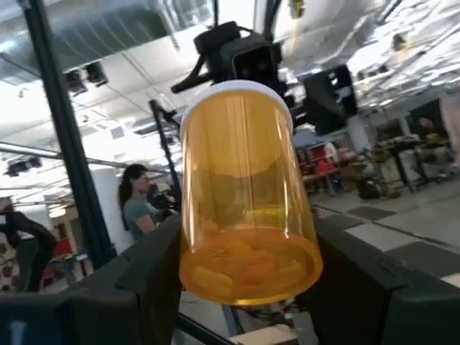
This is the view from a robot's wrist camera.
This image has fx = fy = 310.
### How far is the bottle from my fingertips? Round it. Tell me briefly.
Approximately 2 cm.

